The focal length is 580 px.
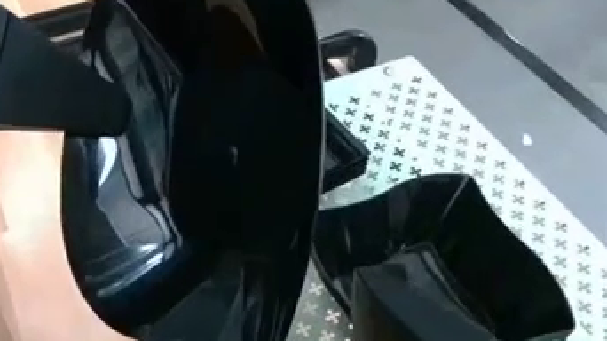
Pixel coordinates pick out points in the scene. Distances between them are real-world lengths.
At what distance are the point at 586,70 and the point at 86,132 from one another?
222.6 cm

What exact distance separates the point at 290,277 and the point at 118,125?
7.2cm

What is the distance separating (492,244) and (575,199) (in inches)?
62.43

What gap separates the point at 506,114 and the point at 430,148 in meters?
1.68

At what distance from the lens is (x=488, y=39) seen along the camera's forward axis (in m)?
2.17

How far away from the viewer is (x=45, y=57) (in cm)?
14.3

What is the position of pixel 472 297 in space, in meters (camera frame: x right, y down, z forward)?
(0.075, 0.057, 0.265)

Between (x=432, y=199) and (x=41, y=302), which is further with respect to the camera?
(x=41, y=302)

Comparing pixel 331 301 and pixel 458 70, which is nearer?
pixel 331 301

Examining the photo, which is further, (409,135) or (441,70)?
(441,70)

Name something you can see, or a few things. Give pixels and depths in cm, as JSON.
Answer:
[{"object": "shelf", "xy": [595, 313], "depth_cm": 28.2}]

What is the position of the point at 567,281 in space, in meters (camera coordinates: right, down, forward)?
(0.128, 0.055, 0.293)

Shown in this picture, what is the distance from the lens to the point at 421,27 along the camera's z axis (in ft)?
7.18

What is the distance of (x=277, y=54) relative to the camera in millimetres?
119

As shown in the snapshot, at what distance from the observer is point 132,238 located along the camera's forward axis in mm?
143

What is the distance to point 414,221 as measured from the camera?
27.9cm

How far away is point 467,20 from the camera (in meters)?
2.24

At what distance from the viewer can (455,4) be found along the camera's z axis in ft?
7.54
